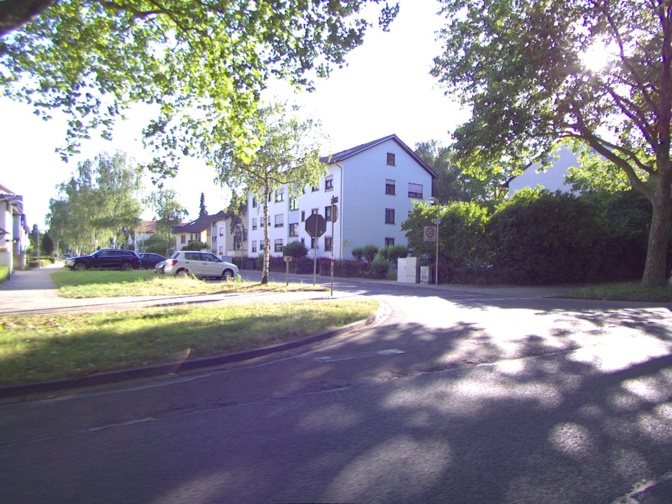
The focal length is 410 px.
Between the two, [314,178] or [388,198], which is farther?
[388,198]

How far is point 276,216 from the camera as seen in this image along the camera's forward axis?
4870 centimetres

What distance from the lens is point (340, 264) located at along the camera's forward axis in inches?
1182

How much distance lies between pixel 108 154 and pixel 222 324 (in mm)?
50403

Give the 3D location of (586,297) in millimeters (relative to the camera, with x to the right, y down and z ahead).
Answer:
(9338, 1651, 15805)

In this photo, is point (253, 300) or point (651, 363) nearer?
point (651, 363)

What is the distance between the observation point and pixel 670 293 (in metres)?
16.3

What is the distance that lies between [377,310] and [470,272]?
13444 millimetres

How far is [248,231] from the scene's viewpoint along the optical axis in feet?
180

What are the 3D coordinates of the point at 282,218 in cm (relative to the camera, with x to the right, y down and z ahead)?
(-625, -373, 4733)

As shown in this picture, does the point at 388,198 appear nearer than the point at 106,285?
No

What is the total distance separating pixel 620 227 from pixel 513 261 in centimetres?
872

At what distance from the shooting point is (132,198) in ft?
149

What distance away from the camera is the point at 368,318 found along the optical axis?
8998 mm

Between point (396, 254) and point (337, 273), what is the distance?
478 centimetres

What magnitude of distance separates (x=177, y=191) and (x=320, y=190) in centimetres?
1571

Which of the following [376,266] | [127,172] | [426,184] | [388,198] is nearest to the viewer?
[376,266]

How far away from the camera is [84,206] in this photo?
164 ft

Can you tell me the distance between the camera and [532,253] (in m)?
23.1

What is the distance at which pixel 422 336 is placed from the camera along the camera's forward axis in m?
7.46

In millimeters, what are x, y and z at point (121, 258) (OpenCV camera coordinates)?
(-15010, 456, 28324)

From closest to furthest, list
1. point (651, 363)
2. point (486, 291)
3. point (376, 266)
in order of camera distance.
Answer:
point (651, 363) < point (486, 291) < point (376, 266)

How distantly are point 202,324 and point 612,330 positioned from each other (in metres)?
8.22
